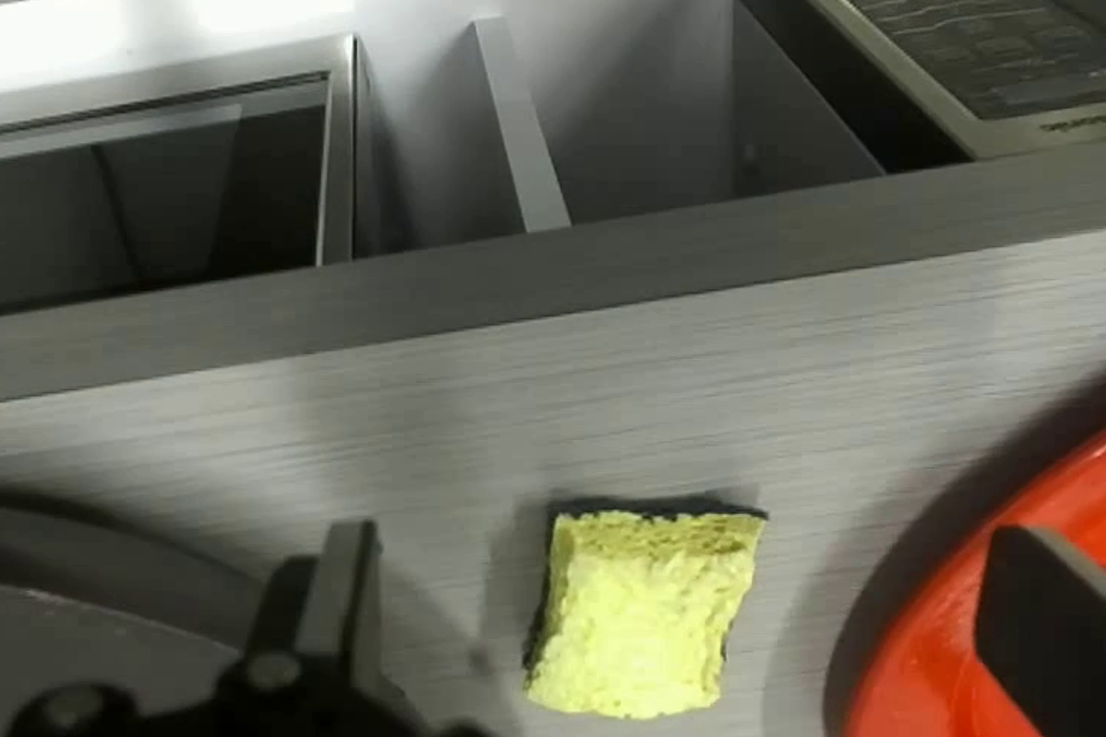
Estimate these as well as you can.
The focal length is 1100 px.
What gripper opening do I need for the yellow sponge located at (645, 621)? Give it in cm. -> 5.0 cm.
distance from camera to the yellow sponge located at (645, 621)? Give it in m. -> 0.281 m.
